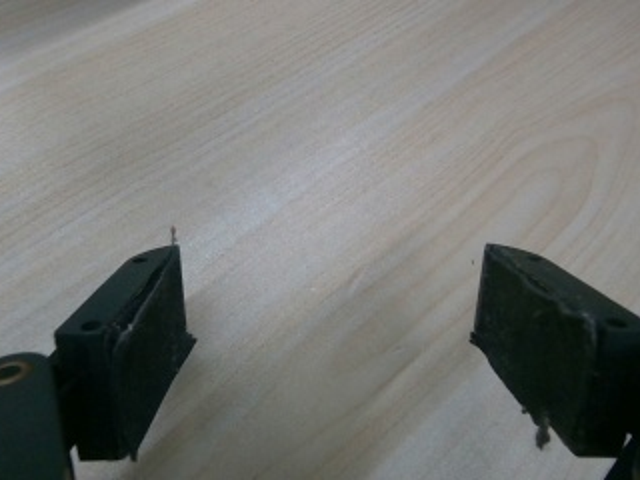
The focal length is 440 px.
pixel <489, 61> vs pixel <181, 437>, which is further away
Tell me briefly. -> Pixel <489, 61> is more distant.
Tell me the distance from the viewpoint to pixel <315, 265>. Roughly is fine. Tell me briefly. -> That's 13 cm.
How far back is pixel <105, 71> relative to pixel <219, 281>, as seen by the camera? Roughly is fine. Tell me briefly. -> By about 2 cm.
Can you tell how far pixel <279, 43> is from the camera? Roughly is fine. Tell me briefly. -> Looks like 16 cm.
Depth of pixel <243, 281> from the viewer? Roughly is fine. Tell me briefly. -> I'd say 12 cm.
